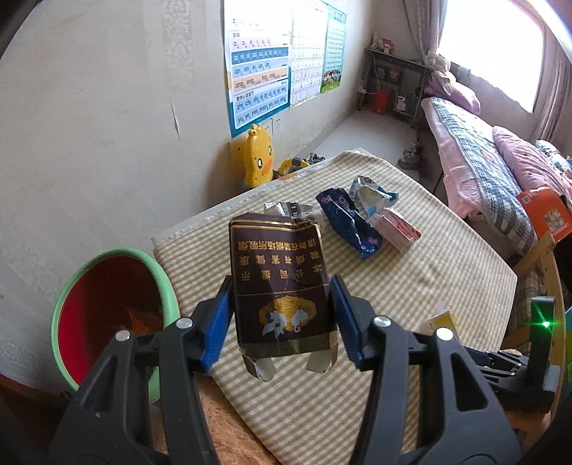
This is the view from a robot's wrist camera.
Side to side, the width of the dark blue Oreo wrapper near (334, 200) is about 2 inches.
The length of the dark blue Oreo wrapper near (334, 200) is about 5 inches.
